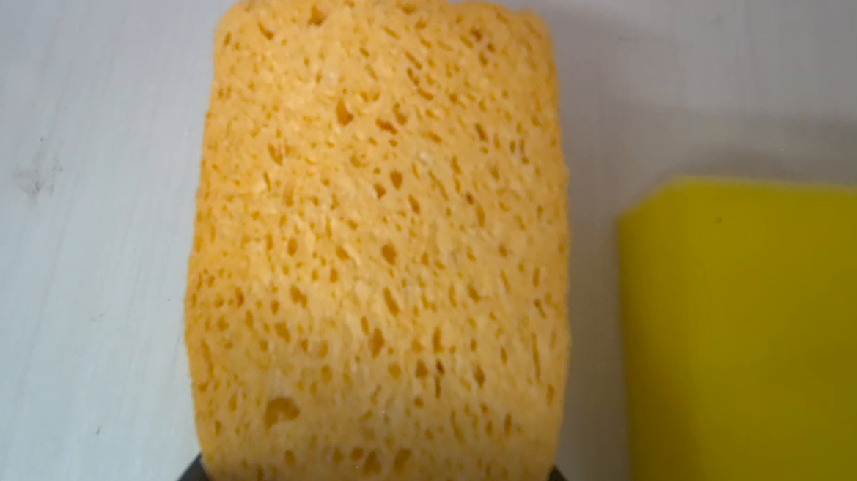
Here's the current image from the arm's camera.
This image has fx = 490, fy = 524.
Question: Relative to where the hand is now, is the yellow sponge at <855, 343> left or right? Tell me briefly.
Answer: Looks like right.

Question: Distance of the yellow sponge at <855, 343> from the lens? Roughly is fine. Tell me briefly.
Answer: 9cm.

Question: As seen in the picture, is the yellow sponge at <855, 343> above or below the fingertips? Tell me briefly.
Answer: In the picture, the yellow sponge at <855, 343> is above the fingertips.

